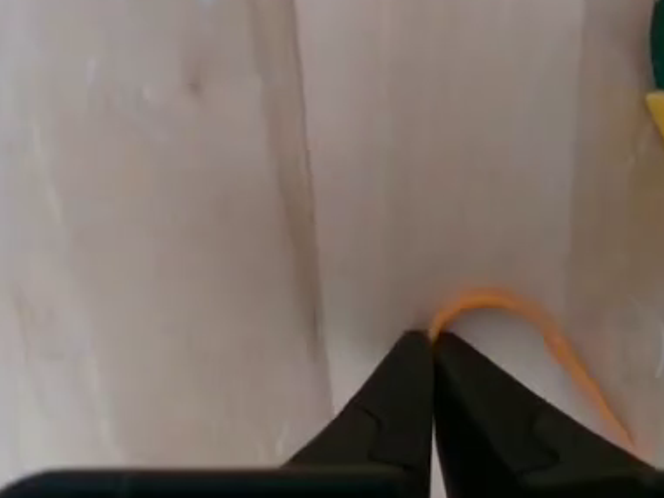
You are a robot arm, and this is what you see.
Input: Which of the surface at (77, 267) or the surface at (377, 450) is the shorter distance from the camera?
Output: surface at (377, 450)
Input: Range to the surface at (345, 430) in m? Round it.
Output: 0.07
Input: How distant is the surface at (77, 267) from the surface at (206, 98) in m? Round it.
Output: 0.04
